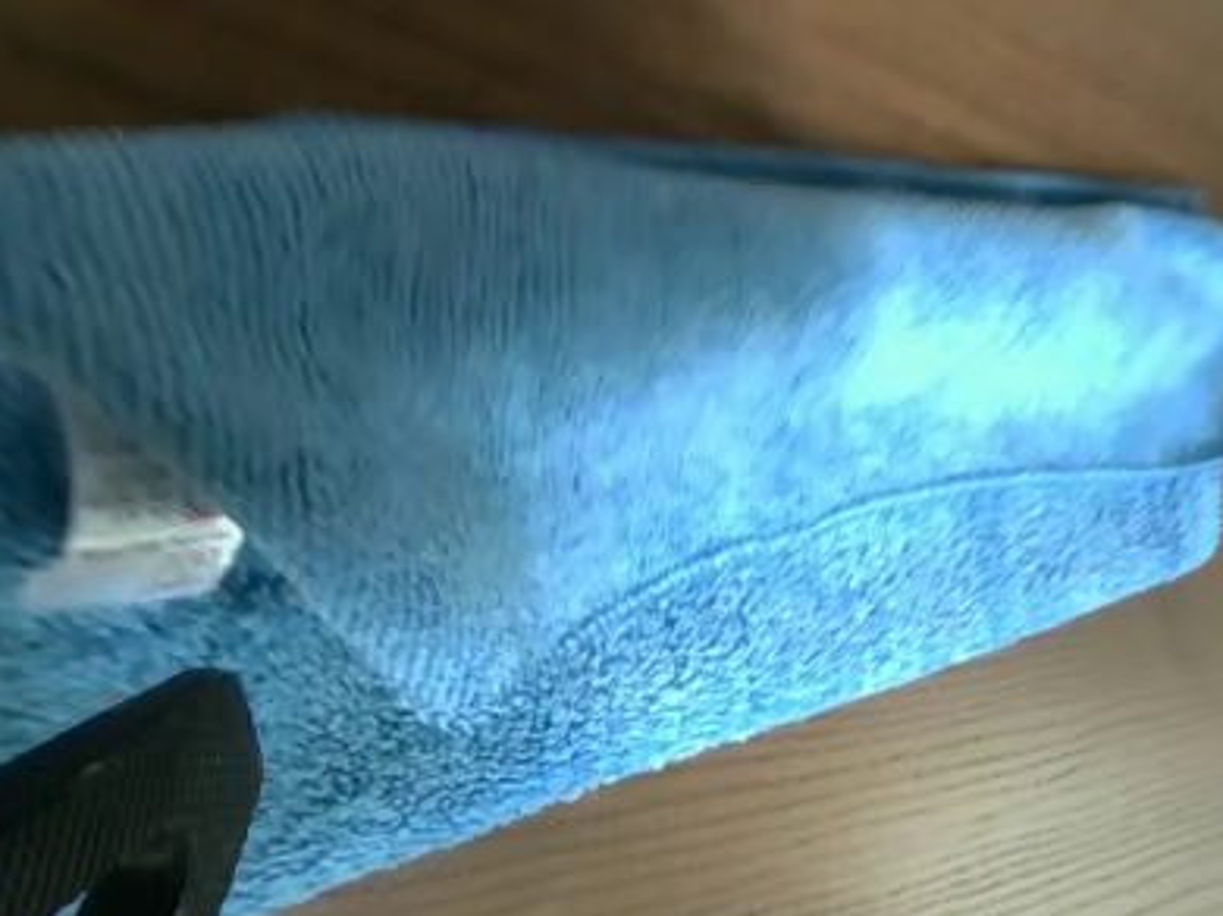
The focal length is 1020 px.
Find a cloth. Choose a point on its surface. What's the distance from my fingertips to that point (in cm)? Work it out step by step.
Where the fingertips would meet: at (722, 726), depth ≈ 9.5 cm
Cloth: at (678, 431), depth ≈ 16.6 cm
Ahead = object depth - fingertip depth = 16.6 - 9.5 = 7.1 cm
Right of the fingertips ≈ -0.8 cm
Down from the fingertips ≈ -2.3 cm
Distance = √(ahead² + right² + down²) = √(7.1² + (-0.8)² + (-2.3)²) = 7.5 cm
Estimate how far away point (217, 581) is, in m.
0.125
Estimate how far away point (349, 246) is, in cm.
12.4
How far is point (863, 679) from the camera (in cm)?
20.5
